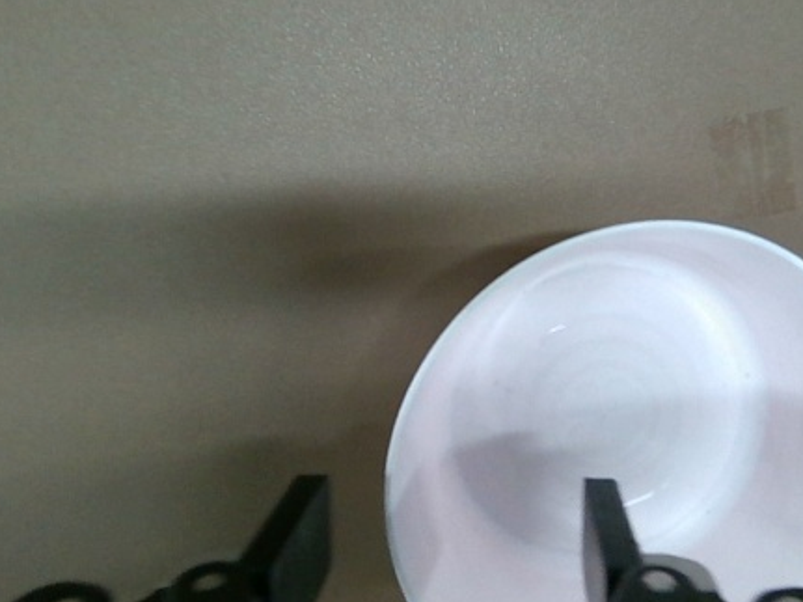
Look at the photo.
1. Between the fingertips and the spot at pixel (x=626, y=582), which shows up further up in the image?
In the image, the fingertips appear further up.
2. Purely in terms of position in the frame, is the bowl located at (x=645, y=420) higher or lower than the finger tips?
In the frame, the bowl located at (x=645, y=420) appears higher than the finger tips.
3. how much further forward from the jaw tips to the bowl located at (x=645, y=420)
The along-axis distance from the fingertips to the bowl located at (x=645, y=420) works out to 4.1 cm.
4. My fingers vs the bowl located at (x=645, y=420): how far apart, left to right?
The left-right offset of the bowl located at (x=645, y=420) with respect to the end effector is 5.1 cm to the right.
